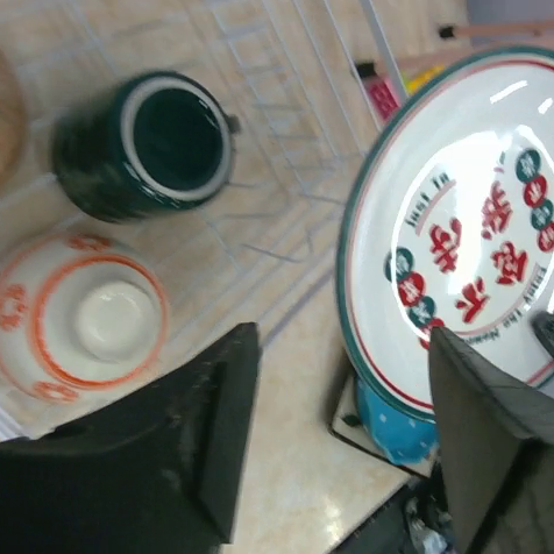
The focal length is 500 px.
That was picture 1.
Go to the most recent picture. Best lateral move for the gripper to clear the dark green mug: right.
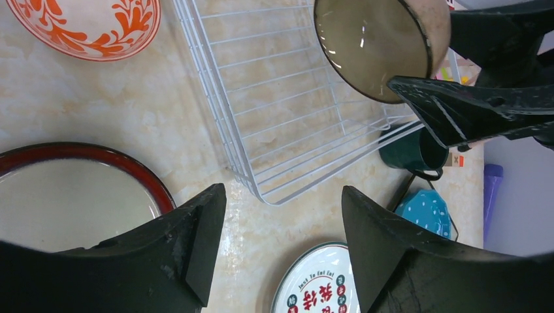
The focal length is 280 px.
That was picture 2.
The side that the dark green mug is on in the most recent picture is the right.
